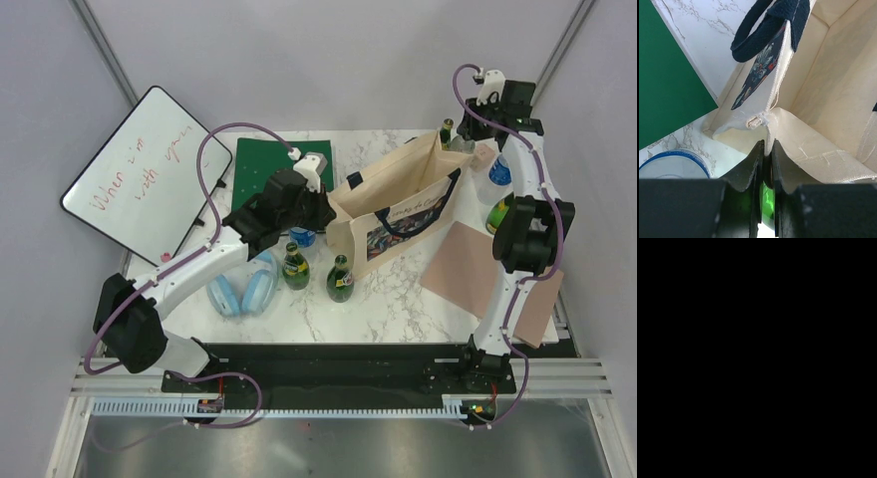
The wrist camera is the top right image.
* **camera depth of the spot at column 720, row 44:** 0.358 m.
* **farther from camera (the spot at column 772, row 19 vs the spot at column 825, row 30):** The spot at column 825, row 30.
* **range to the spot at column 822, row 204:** 0.033 m.
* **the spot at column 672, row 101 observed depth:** 0.274 m.
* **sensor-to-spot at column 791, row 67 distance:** 0.382 m.
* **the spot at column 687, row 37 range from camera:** 0.343 m.
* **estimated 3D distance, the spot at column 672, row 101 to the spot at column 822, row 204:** 0.275 m.
